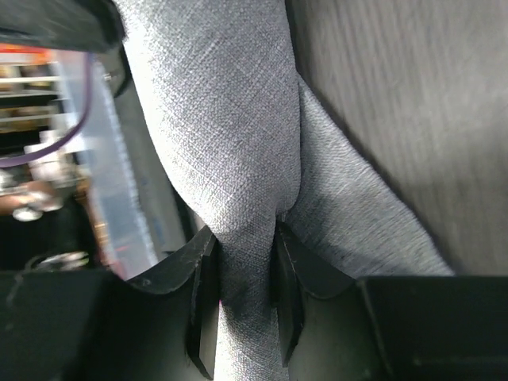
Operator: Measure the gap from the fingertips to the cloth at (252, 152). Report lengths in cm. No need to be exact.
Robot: 5
